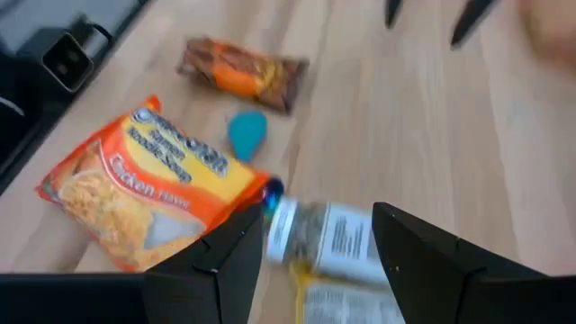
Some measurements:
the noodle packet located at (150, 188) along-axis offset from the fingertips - 9.2 cm
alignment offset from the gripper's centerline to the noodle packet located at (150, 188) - 11.0 cm to the left, then 3.4 cm down
